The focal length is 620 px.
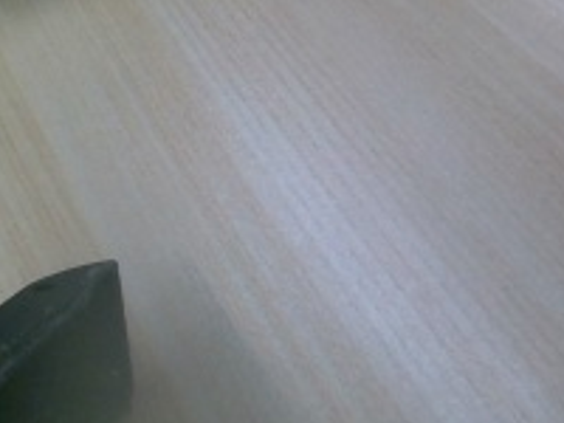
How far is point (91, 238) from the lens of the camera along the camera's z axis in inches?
4.55

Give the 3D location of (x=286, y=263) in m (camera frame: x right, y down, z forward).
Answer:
(0.001, 0.009, 0.108)

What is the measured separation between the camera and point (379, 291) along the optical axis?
0.103m

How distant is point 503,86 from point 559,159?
20 mm

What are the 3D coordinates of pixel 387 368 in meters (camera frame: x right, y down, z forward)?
(0.017, 0.025, 0.096)

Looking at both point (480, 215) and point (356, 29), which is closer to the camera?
point (480, 215)

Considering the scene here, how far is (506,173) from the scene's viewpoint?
111 mm

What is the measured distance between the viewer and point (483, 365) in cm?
9.4

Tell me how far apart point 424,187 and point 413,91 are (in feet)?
0.075

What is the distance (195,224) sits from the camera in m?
0.114

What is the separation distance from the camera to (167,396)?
0.325 ft

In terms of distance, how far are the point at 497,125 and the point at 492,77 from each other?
0.040ft

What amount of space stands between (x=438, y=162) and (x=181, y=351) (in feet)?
0.188

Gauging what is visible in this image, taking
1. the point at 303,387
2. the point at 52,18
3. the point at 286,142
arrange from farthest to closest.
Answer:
the point at 52,18 → the point at 286,142 → the point at 303,387

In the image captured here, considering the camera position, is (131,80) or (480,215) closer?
(480,215)

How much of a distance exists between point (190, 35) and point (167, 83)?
1.4cm

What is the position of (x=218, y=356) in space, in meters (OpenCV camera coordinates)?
(-0.010, 0.024, 0.101)

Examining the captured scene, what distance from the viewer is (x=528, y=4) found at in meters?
0.131

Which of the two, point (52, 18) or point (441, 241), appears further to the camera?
point (52, 18)

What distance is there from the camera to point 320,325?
101mm

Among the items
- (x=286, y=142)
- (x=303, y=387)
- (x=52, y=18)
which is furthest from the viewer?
(x=52, y=18)

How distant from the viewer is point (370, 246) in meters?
0.107
